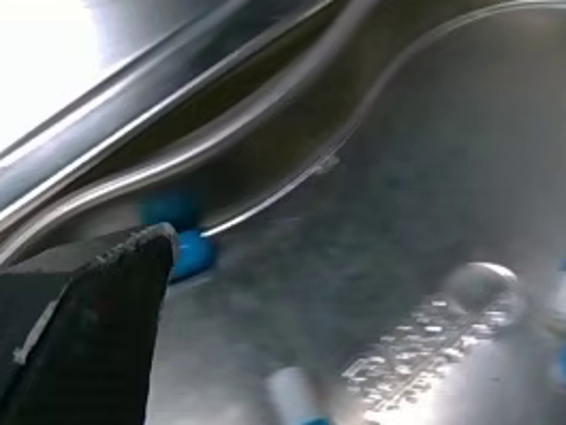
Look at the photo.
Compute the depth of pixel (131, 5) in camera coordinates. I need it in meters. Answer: 0.191 meters
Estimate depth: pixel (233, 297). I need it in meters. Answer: 0.159 meters
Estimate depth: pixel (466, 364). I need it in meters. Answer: 0.148 meters
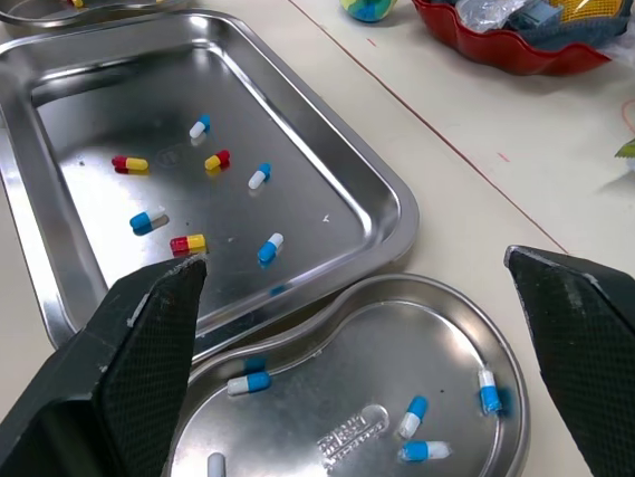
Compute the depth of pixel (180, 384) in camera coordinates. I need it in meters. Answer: 0.083 meters
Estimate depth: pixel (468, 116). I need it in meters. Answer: 0.360 meters
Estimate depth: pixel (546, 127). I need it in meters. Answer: 0.362 meters
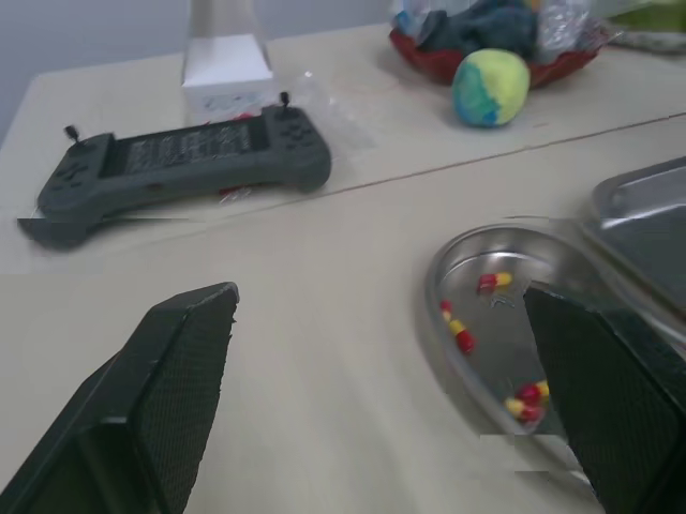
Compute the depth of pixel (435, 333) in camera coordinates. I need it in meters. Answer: 0.227 meters
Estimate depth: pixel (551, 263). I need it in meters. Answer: 0.268 meters
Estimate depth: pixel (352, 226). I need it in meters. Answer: 0.308 meters
